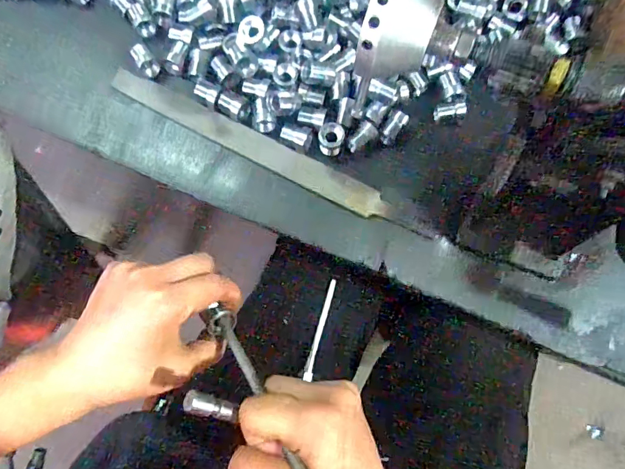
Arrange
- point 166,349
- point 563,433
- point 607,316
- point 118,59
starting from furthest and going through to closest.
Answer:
point 563,433
point 118,59
point 607,316
point 166,349

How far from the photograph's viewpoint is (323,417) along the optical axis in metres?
0.23

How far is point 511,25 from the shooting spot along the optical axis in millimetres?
389

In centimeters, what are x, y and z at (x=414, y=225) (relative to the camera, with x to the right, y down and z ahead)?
(8.2, -0.7, 36.3)

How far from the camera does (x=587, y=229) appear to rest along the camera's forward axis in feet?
1.13

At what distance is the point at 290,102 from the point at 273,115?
17 mm

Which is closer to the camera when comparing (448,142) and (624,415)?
(448,142)

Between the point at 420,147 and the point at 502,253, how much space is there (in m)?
0.11

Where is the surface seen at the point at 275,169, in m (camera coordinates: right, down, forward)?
(-0.031, -0.054, 0.377)

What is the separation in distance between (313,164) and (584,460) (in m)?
0.95

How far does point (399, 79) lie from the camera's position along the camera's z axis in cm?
37.5

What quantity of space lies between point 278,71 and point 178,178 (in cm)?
12.3

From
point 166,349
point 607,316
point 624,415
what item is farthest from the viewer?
point 624,415

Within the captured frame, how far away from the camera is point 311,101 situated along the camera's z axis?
0.37 metres

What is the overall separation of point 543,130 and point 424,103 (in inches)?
3.76

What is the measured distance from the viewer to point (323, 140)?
0.36 m

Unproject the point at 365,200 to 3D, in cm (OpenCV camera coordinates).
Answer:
(4.2, -2.8, 36.5)

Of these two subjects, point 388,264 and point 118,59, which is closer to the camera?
point 388,264

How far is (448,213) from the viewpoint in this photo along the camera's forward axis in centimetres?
36.5

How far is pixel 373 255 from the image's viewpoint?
1.188ft

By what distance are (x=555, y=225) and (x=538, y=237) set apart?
15mm

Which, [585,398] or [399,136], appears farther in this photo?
[585,398]

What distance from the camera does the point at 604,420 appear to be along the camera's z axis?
35.38 inches
